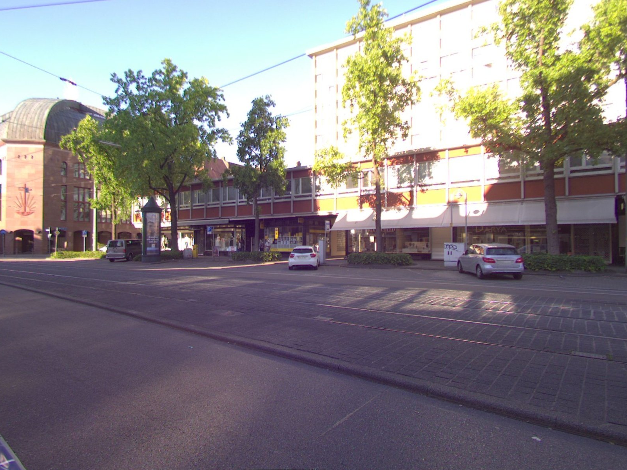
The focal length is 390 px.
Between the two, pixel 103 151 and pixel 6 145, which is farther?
pixel 6 145

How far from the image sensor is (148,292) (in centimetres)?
1061

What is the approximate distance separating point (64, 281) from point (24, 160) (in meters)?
53.4

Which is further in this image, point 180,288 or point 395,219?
point 395,219

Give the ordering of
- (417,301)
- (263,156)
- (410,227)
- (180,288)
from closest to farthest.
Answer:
(417,301), (180,288), (410,227), (263,156)

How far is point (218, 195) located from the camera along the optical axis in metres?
45.9

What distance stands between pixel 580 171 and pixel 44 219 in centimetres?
6366

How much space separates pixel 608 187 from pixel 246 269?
70.7 ft

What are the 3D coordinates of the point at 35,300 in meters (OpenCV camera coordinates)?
(-7.02, 1.61, 9.38)

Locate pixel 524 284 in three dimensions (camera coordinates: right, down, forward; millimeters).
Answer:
(8402, 1937, 16331)

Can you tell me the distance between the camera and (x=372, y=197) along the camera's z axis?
30958 mm

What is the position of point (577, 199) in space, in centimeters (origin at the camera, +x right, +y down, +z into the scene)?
(1527, -199, 2394)

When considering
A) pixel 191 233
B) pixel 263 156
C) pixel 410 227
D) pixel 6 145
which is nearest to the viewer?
pixel 410 227

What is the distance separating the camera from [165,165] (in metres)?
34.1

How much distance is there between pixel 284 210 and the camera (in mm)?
35544

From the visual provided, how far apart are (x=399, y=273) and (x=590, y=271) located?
850 centimetres

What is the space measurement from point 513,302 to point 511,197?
18.5 metres

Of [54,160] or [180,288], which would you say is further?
[54,160]

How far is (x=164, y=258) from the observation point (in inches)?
1343

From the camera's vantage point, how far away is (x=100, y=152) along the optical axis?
125 ft

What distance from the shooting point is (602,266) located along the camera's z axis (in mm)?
19294

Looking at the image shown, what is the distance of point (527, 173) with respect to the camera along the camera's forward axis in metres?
25.3

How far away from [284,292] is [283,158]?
2120cm
